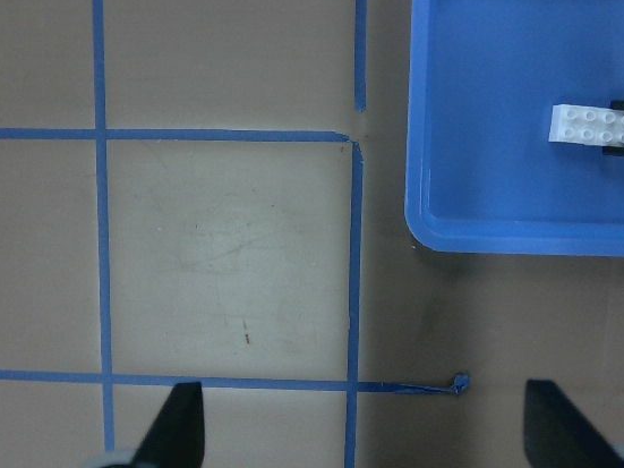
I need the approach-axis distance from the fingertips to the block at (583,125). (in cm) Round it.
I'd say 31 cm.
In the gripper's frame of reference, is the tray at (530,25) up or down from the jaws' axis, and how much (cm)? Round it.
In gripper coordinates, the vertical correction needed to align with the tray at (530,25) is 17 cm up.
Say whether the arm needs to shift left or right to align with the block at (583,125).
Right, I think.
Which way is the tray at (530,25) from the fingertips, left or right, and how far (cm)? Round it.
Just about 17 cm to the right.
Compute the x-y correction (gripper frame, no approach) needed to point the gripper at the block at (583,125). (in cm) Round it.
Go 21 cm to the right and 9 cm up.
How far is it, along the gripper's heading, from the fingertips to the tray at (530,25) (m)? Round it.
Approximately 0.33 m.
